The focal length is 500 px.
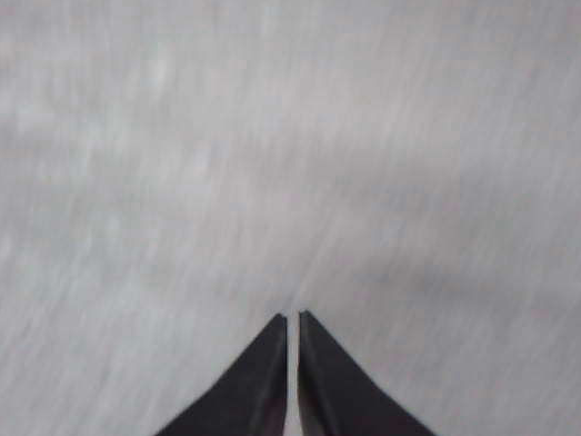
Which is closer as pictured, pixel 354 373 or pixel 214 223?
pixel 354 373

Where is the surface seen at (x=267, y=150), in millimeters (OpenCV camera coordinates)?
(-15, -44, 331)

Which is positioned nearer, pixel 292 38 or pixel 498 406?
pixel 498 406

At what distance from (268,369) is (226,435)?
0.02m

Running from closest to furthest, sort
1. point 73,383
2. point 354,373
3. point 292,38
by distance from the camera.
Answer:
point 354,373, point 73,383, point 292,38

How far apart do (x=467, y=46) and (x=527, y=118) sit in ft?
0.22

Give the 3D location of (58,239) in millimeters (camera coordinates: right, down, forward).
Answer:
(-146, 14, 318)

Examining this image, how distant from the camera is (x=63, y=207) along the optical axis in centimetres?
32.6

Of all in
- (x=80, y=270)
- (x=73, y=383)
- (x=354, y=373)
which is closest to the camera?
(x=354, y=373)

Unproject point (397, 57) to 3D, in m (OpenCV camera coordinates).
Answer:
(0.075, -0.113, 0.351)

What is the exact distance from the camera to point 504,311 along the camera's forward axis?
0.915 feet

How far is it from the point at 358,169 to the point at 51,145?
0.21 meters

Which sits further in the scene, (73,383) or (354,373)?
(73,383)

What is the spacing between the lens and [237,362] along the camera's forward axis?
9.9cm

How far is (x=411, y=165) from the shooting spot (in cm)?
31.8

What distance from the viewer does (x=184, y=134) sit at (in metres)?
0.34

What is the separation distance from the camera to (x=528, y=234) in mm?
295

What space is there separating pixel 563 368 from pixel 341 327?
0.12m

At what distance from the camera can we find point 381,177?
1.039 ft

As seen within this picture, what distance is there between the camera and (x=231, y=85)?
35.3 centimetres

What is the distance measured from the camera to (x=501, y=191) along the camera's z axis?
30.6cm

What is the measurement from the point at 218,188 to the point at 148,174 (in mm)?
49

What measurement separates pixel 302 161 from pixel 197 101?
0.293ft
